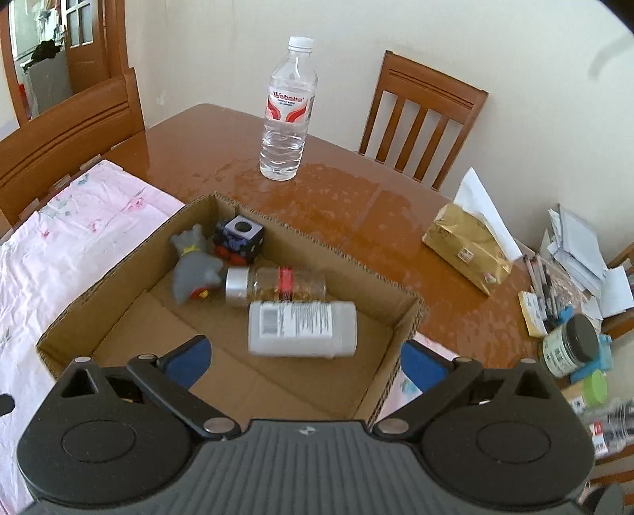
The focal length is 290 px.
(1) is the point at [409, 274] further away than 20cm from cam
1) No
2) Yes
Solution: 2
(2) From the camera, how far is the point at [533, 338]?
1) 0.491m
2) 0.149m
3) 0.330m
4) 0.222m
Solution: 3
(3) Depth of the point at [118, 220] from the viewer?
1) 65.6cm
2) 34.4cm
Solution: 2
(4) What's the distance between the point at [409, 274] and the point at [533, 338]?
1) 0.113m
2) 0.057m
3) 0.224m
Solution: 3
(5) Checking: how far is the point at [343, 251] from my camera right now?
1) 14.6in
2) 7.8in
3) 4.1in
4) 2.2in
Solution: 1
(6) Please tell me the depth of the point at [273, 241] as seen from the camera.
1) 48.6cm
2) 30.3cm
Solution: 2
